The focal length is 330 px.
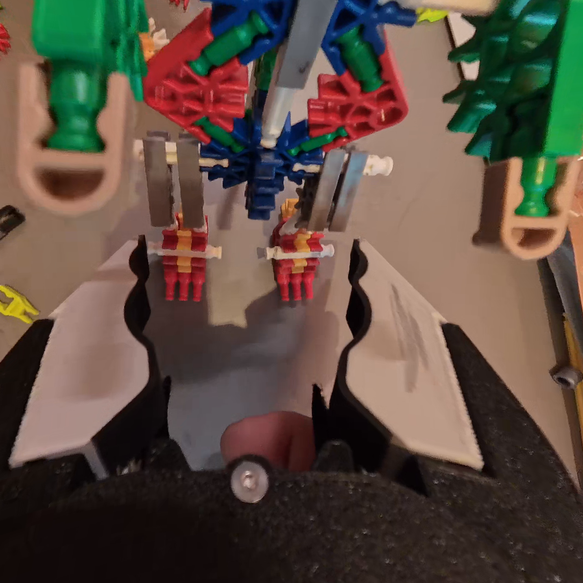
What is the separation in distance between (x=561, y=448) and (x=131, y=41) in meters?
0.263

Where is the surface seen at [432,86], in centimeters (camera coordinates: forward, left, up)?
(20.0, -8.2, 12.2)

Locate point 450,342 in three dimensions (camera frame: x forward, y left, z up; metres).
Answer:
(0.089, -0.039, -0.012)

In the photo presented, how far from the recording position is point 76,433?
59mm

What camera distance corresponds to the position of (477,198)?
203mm

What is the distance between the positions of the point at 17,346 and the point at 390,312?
0.319 ft

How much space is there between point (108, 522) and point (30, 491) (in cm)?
1.7

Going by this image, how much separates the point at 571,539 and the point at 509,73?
2.83 inches

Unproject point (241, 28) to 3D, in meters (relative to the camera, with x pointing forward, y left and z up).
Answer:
(0.055, 0.009, 0.047)

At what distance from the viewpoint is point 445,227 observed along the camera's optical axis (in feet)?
0.644

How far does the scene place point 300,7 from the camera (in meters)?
0.050

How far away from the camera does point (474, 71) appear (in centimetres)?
20.4

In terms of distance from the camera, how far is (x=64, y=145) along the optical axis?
37 millimetres

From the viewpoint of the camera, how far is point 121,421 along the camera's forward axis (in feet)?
0.203

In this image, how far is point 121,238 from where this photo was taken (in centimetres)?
14.9

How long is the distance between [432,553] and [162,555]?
36mm

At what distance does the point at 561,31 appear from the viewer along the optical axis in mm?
47

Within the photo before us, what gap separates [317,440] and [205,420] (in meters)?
0.053
